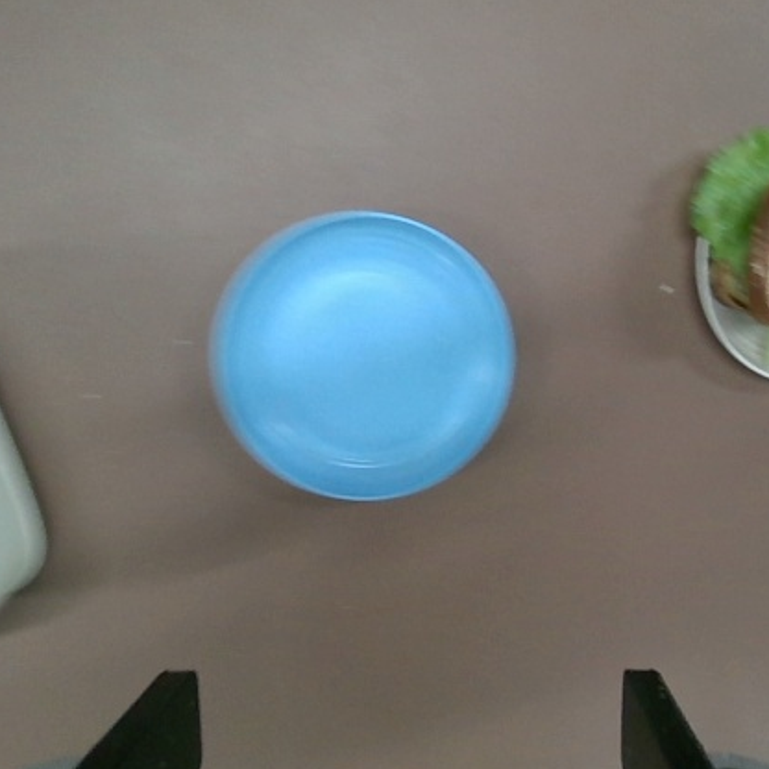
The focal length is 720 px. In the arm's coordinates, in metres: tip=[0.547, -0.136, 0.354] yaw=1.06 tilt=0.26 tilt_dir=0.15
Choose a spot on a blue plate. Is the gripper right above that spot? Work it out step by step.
Blue plate: at (365, 342)
Going straight down, the gripper lands at: (360, 360)
Gap right in the image ≈ 0.003 m
Gap up in the image ≈ 0.012 m
Image right, in the arm's axes = (cos(yaw), sin(yaw)) = (cos(1.06), sin(1.06)) = (0.489, 0.872)
Image up, in the arm's axes = (-sin(yaw), cos(yaw)) = (-0.872, 0.489)
Move = gap right × image right + gap up × image up = 0.003 × (0.489, 0.872) + 0.012 × (-0.872, 0.489) = (-0.009, 0.008) m
Goal = tip + move = (0.547, -0.136) + (-0.009, 0.008) = (0.538, -0.128) m
Length of the move = √((-0.009)² + 0.008²) = 0.012 m
Lined up (within 0.02 m)? 0.012 < 0.02, so yes
